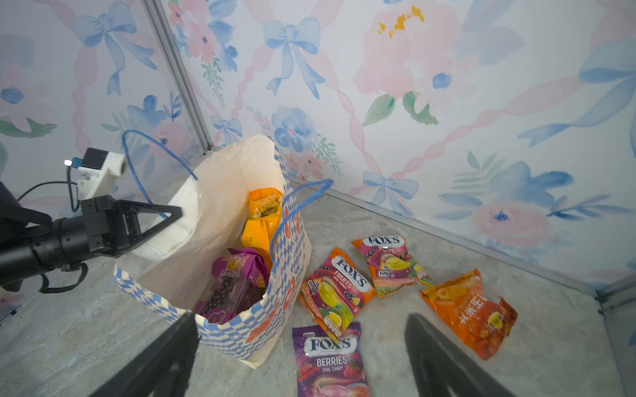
Find an orange chip bag. Give the pixel, then the depth in m. Answer in JSON. -> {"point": [470, 311], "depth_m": 0.409}
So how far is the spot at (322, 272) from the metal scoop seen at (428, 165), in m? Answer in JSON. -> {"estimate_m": null}
